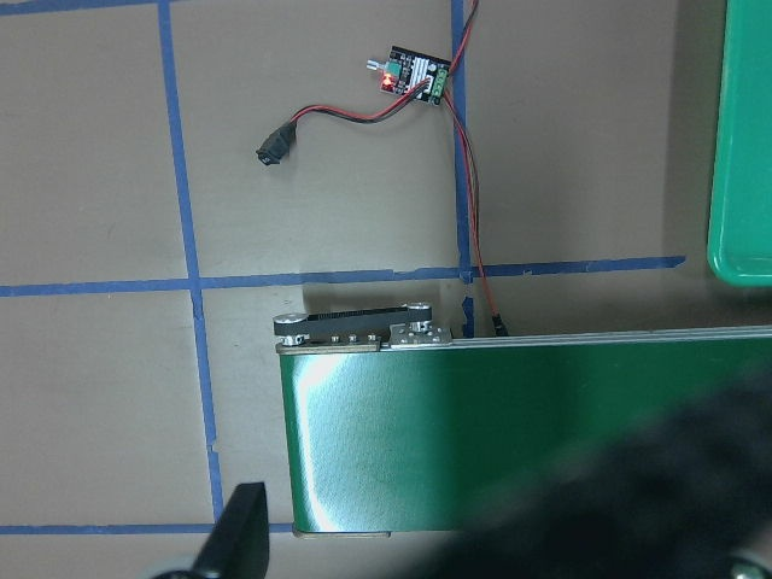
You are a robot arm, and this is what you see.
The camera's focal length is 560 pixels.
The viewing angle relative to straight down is 10 degrees.
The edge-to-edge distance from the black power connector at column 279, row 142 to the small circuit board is 3.0 in.
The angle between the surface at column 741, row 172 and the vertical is 86 degrees.
